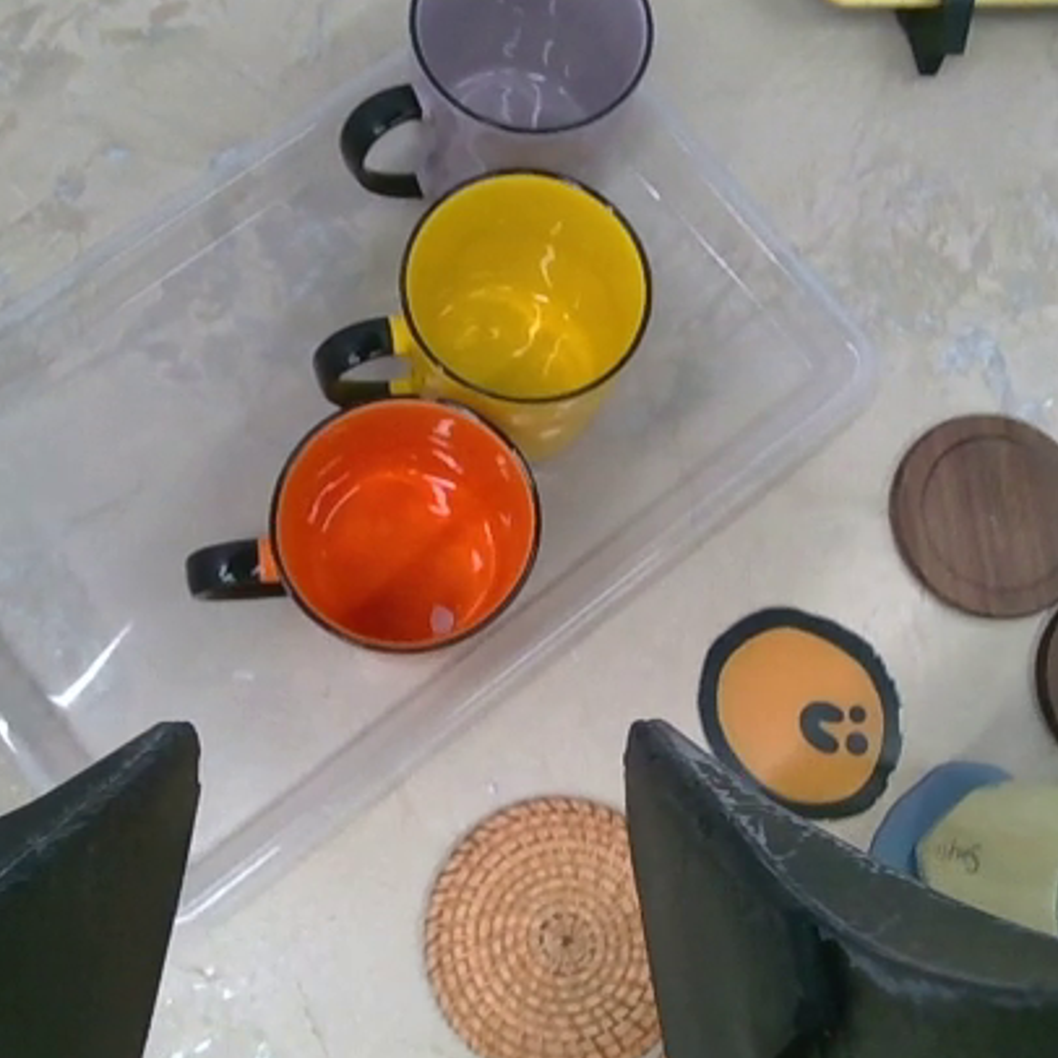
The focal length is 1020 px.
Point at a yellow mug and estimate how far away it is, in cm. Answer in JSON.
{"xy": [525, 272], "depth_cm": 41.1}
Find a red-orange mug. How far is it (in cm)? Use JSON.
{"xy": [405, 514], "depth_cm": 40.5}
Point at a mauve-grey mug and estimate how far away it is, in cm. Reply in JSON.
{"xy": [532, 32], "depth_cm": 41.8}
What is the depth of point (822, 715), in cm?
42.1
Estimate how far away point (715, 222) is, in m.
0.45
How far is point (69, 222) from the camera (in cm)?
43.7
